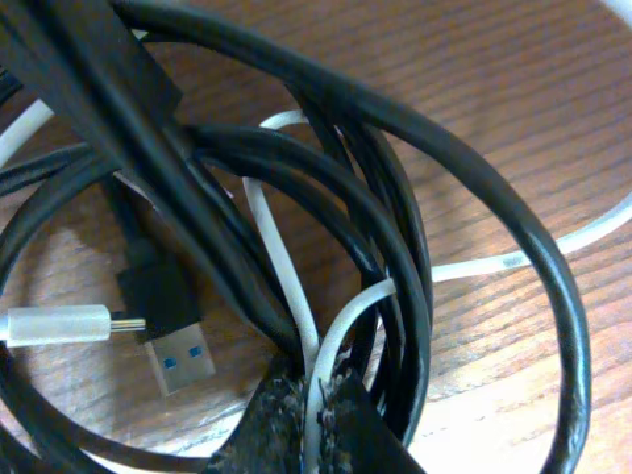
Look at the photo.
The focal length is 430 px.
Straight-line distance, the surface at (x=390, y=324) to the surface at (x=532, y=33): three inches.
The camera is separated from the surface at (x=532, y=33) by five inches.
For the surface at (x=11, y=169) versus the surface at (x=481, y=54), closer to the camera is the surface at (x=11, y=169).
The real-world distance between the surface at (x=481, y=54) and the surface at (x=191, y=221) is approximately four inches.
